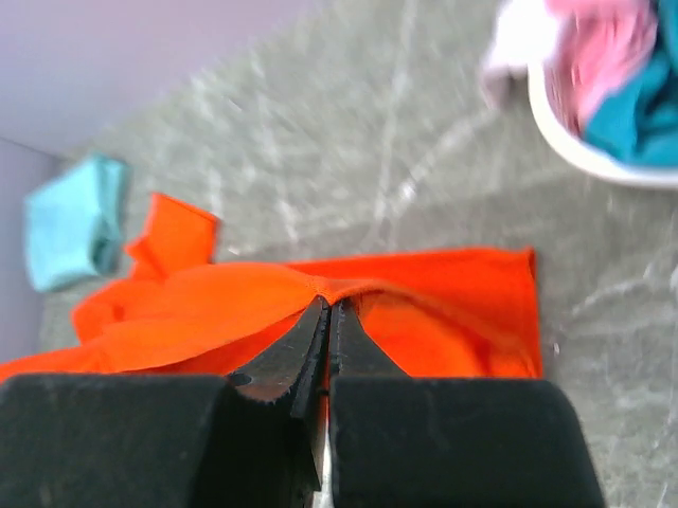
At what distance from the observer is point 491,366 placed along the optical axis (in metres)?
0.322

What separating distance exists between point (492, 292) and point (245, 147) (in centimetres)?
35.7

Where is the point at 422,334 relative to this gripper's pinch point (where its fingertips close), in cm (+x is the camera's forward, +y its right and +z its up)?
(20.0, 6.8, -5.1)

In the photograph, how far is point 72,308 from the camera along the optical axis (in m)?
0.699

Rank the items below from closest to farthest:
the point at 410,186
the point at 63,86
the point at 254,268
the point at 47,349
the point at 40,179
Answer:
the point at 410,186
the point at 254,268
the point at 63,86
the point at 47,349
the point at 40,179

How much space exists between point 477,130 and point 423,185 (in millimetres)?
67

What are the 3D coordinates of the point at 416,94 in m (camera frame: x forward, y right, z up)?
(0.409, 0.068, 0.155)

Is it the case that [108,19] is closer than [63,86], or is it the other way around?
[108,19]

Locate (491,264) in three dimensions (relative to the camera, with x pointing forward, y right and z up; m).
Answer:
(0.339, 0.117, -0.010)

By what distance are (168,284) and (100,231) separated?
187 millimetres

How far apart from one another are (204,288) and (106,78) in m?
0.394

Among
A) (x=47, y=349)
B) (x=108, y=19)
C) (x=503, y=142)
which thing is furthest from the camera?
(x=47, y=349)

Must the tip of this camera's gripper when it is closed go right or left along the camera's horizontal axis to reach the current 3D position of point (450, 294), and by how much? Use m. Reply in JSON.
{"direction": "right", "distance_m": 0.092}

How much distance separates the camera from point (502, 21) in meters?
0.280

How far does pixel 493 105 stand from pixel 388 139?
0.103m

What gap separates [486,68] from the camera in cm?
29.1

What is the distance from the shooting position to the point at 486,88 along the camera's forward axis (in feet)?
1.163

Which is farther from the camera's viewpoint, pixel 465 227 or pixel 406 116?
pixel 406 116

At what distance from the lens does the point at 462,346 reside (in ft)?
1.092

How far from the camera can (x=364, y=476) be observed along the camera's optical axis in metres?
0.029

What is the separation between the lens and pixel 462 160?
0.372 m

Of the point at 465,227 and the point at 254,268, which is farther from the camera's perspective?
the point at 254,268

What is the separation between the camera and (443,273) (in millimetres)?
358

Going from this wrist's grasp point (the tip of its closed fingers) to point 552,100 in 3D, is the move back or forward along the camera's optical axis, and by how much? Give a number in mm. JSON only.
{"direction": "forward", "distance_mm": 110}

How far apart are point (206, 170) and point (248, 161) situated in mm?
79

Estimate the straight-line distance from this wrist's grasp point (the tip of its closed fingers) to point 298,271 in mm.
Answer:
294

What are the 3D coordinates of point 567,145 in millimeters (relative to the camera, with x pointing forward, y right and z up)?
(246, 131, 64)
